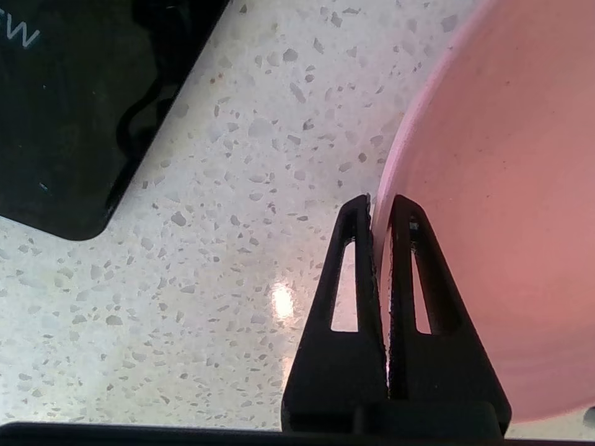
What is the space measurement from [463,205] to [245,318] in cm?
9.0

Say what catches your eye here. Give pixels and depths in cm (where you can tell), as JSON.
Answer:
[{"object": "black cooktop", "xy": [31, 93]}, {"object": "pink plate", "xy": [557, 186], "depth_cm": 14.9}]

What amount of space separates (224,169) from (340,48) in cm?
4.6

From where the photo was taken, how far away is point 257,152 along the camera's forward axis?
11.6 cm

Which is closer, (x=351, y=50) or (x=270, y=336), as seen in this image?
(x=351, y=50)

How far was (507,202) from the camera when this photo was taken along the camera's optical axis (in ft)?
0.491

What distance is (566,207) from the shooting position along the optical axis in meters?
0.154

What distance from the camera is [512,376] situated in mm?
179

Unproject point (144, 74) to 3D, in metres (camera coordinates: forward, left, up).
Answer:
(0.101, 0.037, 0.036)

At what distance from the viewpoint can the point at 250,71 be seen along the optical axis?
10.5cm

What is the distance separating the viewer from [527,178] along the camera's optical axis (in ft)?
0.478

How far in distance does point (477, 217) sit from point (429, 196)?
27 mm

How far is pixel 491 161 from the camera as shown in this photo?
139mm

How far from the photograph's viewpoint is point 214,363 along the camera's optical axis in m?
0.154

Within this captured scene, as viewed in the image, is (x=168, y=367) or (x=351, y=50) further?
(x=168, y=367)

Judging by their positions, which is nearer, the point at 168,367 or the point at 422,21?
the point at 422,21

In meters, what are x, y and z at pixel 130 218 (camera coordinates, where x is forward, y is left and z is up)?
(0.121, 0.048, 0.001)

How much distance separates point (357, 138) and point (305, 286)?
2.17 inches
